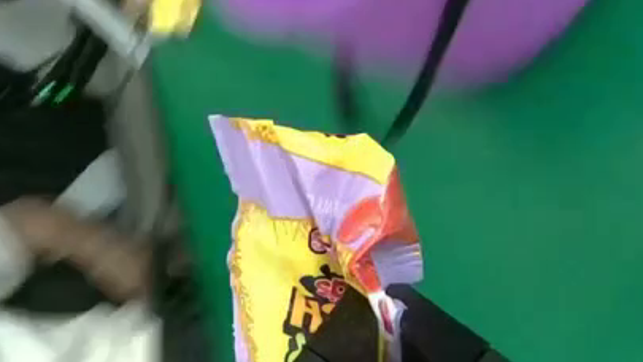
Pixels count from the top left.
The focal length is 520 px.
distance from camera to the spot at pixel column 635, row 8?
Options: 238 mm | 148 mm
238 mm
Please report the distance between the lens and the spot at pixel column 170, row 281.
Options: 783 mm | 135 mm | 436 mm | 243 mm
436 mm
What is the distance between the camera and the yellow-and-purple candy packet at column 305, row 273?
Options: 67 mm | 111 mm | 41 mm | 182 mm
111 mm
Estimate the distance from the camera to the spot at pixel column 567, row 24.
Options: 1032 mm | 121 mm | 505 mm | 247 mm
247 mm
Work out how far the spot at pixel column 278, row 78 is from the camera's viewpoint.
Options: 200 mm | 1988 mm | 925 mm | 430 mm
430 mm
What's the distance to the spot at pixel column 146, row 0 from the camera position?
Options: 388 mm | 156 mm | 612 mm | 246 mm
612 mm
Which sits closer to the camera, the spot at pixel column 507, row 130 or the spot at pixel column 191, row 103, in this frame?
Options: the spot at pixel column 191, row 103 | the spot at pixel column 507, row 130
the spot at pixel column 507, row 130
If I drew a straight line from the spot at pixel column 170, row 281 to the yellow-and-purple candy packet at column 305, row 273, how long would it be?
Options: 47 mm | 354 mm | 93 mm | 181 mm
354 mm
